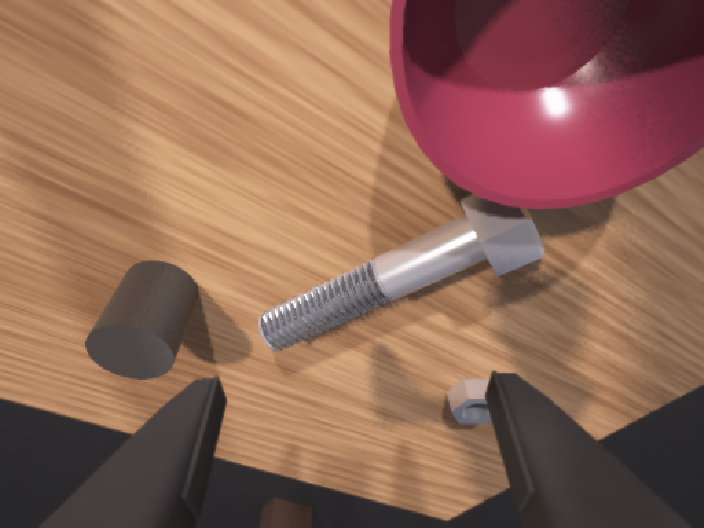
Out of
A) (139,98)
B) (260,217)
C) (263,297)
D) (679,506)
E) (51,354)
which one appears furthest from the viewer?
(679,506)

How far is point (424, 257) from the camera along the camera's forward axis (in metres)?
0.164

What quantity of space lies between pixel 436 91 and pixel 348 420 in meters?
0.210

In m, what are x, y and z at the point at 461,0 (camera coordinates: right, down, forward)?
(0.032, -0.078, 0.127)

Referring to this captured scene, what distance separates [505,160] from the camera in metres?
0.137

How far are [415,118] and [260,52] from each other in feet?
0.203

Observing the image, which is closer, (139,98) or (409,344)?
(139,98)

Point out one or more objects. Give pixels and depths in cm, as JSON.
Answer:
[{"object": "nut", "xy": [466, 396], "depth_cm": 24.0}, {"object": "bowl", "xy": [550, 94], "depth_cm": 14.3}, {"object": "cylinder", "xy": [145, 321], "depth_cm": 16.5}, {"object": "bolt", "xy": [409, 270], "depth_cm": 16.6}]

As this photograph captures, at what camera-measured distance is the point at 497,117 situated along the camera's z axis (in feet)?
0.466

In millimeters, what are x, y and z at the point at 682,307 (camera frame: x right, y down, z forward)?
(165, 22, 215)

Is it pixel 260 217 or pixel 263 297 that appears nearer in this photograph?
pixel 260 217

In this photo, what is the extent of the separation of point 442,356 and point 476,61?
0.499 feet

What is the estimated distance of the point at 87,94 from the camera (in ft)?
0.479

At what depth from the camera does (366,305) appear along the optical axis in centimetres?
17.7

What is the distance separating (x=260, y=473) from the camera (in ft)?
5.845

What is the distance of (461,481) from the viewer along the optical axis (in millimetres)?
330

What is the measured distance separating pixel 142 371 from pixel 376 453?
18.2cm

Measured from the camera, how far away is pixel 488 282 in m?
0.203
